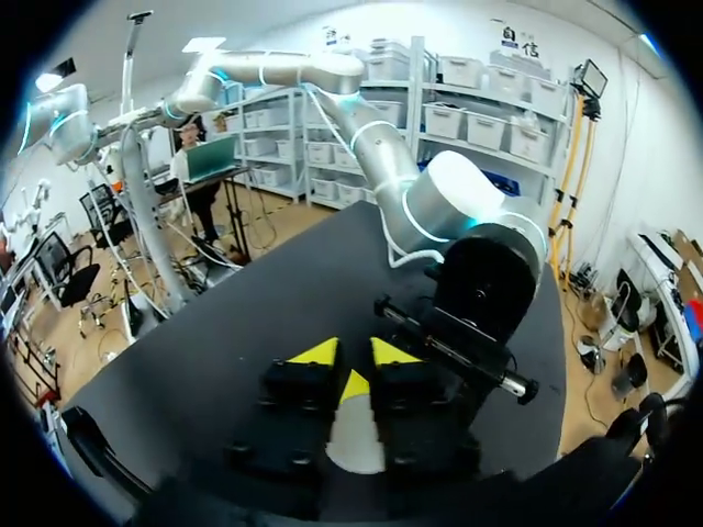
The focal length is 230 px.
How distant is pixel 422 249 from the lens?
32.8 centimetres

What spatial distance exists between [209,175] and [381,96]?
1542mm

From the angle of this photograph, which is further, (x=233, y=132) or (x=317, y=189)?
(x=233, y=132)

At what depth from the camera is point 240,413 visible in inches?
8.95

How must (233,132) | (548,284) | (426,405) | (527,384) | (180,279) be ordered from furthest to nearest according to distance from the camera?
(233,132) → (180,279) → (548,284) → (527,384) → (426,405)

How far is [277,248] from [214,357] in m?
0.317

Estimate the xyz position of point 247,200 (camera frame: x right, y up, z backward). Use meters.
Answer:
(-1.431, 0.755, -2.749)

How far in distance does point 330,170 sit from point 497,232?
2.387 m

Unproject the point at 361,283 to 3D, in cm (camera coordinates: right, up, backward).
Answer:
(1.1, -5.1, -45.4)

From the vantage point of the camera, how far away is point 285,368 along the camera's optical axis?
0.081m

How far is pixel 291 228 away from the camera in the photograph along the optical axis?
6.949 feet

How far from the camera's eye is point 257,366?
0.294 meters

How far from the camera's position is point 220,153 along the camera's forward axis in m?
1.189

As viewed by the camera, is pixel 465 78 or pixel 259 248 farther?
pixel 259 248

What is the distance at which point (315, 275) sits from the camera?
47.4 cm

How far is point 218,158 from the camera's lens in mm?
1201

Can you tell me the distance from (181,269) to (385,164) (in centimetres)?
127.9

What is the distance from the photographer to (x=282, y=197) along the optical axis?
2820 mm

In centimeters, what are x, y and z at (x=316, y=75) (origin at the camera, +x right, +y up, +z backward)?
(-8.7, 40.3, -38.8)

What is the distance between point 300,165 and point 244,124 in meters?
1.186

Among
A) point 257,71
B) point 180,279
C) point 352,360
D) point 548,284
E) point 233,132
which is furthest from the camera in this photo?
point 233,132

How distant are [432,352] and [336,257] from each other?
39.3 centimetres

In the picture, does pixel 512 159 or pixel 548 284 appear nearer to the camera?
pixel 548 284
